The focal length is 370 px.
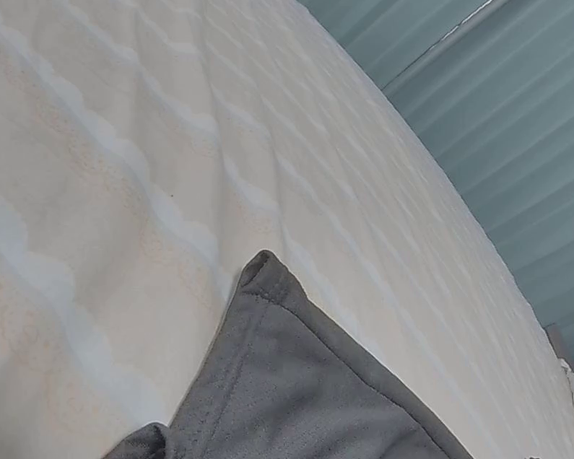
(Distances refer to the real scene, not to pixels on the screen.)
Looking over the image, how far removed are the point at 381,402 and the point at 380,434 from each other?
2.3cm

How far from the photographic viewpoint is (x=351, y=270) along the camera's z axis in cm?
28.9

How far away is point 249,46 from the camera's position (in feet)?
1.471

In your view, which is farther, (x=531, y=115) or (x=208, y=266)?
(x=531, y=115)

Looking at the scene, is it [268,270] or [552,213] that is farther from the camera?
[552,213]

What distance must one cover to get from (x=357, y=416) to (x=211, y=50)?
1.106 ft

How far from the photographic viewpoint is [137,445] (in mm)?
102

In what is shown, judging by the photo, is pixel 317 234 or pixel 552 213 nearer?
pixel 317 234

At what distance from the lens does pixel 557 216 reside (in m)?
1.386

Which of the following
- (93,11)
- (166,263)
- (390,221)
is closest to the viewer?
(166,263)

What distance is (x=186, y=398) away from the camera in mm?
128

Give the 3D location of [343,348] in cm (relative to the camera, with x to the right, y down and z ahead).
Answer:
(3.3, 6.6, 20.7)

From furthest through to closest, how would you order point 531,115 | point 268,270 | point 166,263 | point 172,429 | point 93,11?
1. point 531,115
2. point 93,11
3. point 268,270
4. point 166,263
5. point 172,429

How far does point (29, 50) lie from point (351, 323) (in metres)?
0.261

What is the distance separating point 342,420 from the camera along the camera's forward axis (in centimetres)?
17.6

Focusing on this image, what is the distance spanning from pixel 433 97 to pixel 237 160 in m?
1.365

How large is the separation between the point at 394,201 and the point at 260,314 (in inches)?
14.32

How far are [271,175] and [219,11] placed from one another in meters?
0.325

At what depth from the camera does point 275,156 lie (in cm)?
30.0

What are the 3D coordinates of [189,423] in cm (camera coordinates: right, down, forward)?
(-3.4, 7.1, 12.1)

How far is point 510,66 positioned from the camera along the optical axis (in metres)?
1.265

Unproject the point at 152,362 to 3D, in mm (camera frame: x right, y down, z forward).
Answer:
(-50, 50, 129)

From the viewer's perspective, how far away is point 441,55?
4.367ft
